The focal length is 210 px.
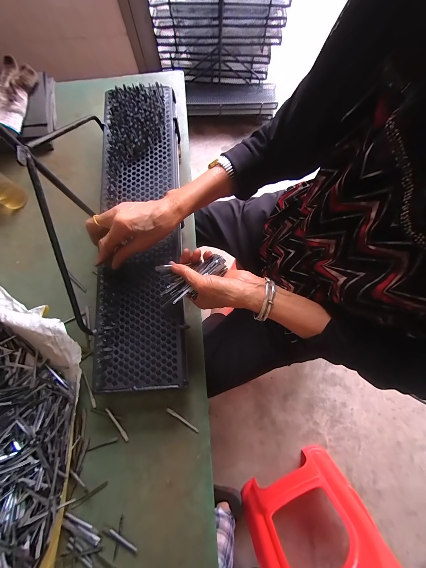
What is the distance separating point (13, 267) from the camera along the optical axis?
0.45 metres

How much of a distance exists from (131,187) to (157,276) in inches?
7.26

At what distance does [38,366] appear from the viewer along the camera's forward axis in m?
0.40

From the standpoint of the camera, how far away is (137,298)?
0.36 meters

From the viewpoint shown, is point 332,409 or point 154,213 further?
point 332,409

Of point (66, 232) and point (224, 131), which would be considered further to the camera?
point (224, 131)

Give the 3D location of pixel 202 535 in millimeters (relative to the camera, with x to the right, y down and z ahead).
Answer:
(-16, 404, 340)

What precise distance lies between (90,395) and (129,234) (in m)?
0.31

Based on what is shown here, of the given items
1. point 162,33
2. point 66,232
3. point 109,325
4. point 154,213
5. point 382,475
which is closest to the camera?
point 154,213

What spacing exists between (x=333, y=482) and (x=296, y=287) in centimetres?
82.8

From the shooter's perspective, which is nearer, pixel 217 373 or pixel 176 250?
pixel 176 250

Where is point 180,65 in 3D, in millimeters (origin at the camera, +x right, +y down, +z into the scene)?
(-177, -1180, 1148)

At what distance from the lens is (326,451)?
87.3cm

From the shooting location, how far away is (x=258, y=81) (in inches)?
46.48

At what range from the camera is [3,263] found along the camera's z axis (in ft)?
1.47

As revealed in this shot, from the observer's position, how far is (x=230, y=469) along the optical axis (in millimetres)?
863

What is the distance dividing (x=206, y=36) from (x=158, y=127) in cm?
110.8

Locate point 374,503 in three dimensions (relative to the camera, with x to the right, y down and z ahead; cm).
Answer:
(64.1, 87.2, 84.3)

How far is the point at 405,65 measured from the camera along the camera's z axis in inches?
6.25

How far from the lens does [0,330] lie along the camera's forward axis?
41.3 centimetres

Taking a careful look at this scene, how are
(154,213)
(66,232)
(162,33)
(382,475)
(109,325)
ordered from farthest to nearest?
(162,33) > (382,475) > (66,232) > (109,325) > (154,213)

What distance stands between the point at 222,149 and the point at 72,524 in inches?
56.89

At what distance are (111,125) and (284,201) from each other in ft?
1.23
